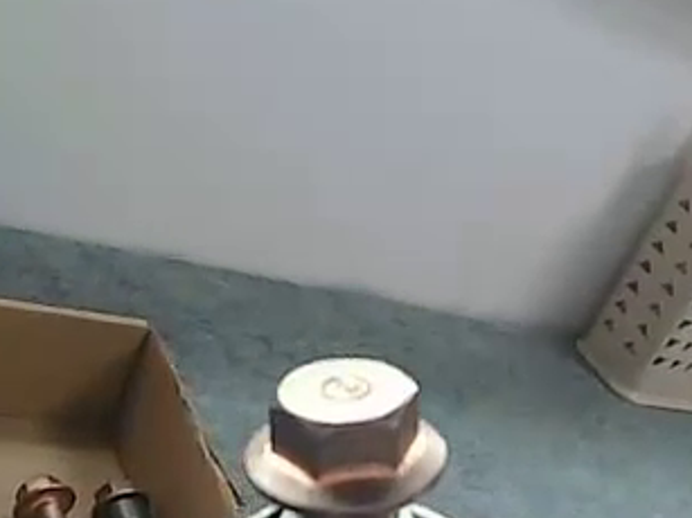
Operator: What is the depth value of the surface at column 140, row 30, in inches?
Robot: 19.0 in.
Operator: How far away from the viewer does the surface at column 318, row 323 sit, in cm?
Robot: 57.5 cm.
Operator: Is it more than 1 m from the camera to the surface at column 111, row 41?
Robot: No.
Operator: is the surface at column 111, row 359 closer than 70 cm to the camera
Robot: Yes.
